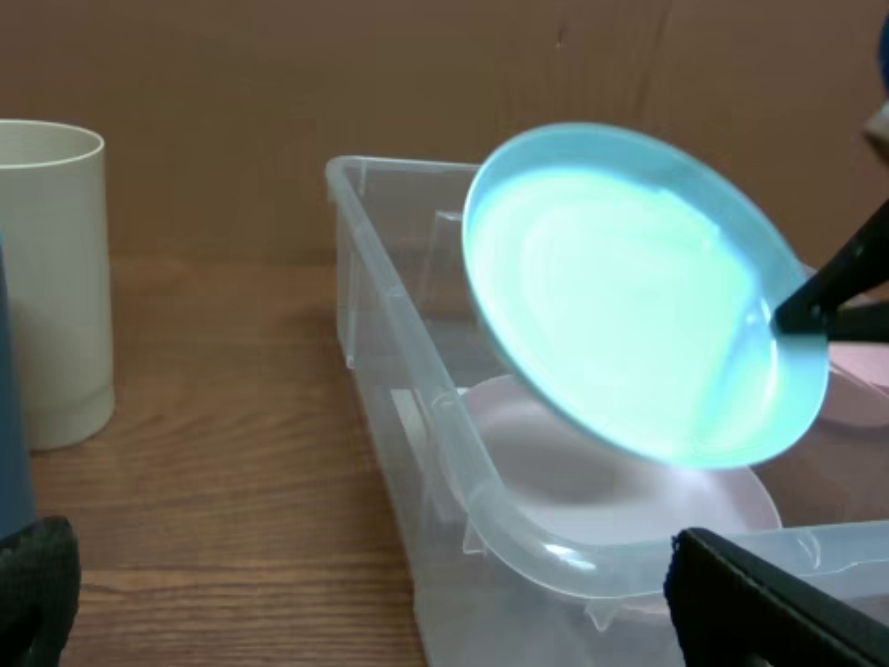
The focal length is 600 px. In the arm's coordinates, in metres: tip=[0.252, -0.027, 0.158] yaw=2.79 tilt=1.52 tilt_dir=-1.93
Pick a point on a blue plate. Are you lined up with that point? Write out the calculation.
Blue plate: at (626, 299)
Spot straight below the gripper: below the picture
Offset right in the picture ≈ 0.130 m
Offset up in the picture ≈ 0.203 m
Picture right, in the arm's axes = (cos(yaw), sin(yaw)) = (cos(2.79), sin(2.79)) = (-0.939, 0.344)
Picture up, in the arm's axes = (-sin(yaw), cos(yaw)) = (-0.344, -0.939)
Move = offset right × picture right + offset up × picture up = 0.130 × (-0.939, 0.344) + 0.203 × (-0.344, -0.939) = (-0.192, -0.146) m
New position = tip + move = (0.252, -0.027) + (-0.192, -0.146) = (0.060, -0.173) m
Length of the move = √((-0.192)² + (-0.146)²) = 0.241 m
Lined up (within 0.02 m)? 0.241 ≥ 0.02, so no
